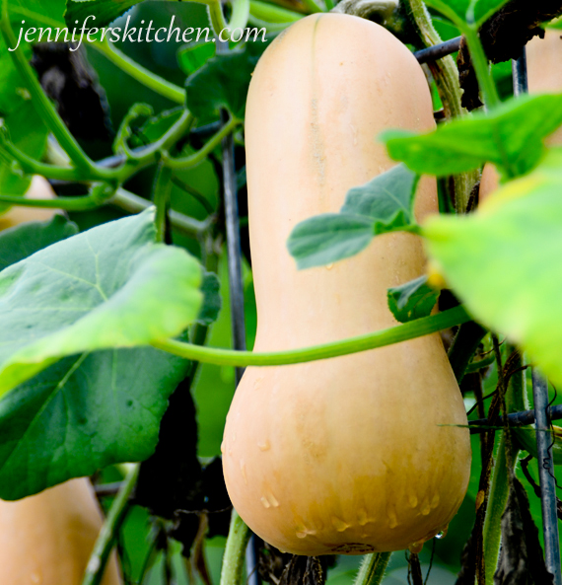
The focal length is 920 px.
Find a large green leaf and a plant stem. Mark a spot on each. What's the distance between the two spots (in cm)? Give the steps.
Large green leaf: pixel (356, 220), depth ≈ 34.4 cm
Plant stem: pixel (317, 350), depth ≈ 35.7 cm
Offset in the image plane ≈ 5.1 cm
Depth offset = 35.7 - 34.4 = 1.3 cm
Distance = √(offset in the image plane² + depth offset²) = √(5.1² + 1.3²) = 5.3 cm
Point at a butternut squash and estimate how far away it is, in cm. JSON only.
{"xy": [368, 401], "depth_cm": 41.5}
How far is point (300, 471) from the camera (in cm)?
41.6
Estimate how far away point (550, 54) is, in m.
0.457
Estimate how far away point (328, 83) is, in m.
0.468
